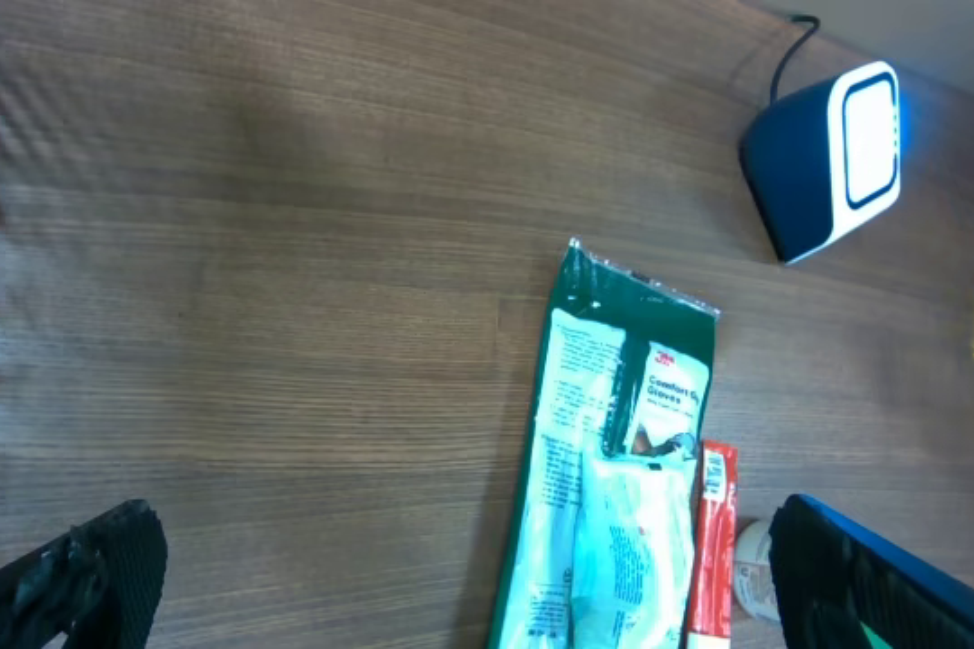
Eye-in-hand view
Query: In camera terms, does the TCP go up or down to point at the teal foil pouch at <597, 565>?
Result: down
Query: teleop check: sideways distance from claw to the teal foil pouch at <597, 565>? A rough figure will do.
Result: right 3 inches
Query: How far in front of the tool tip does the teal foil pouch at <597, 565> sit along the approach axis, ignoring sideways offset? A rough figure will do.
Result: 6 inches
